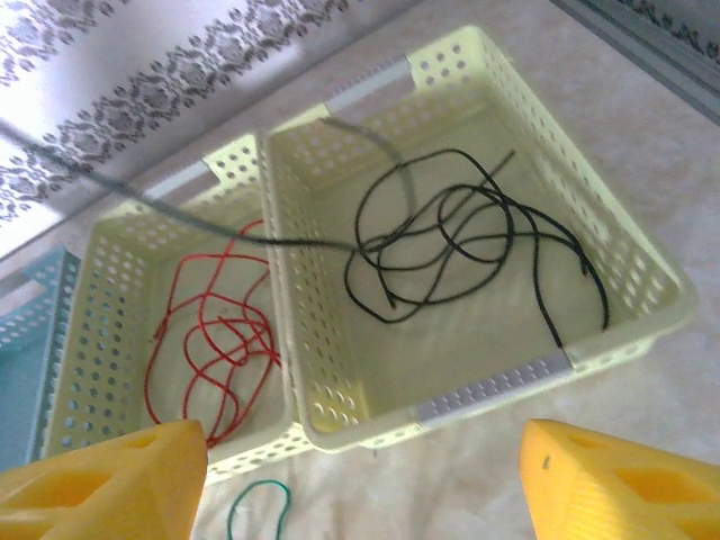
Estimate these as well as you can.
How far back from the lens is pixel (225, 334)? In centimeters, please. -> About 41 centimeters.
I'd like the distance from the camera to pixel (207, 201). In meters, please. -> About 0.46 meters.
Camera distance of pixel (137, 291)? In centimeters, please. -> About 47 centimeters.
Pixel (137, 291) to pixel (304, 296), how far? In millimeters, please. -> About 248 millimeters.
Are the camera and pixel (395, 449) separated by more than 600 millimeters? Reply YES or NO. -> NO.
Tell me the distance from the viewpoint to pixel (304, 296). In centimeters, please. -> About 32 centimeters.
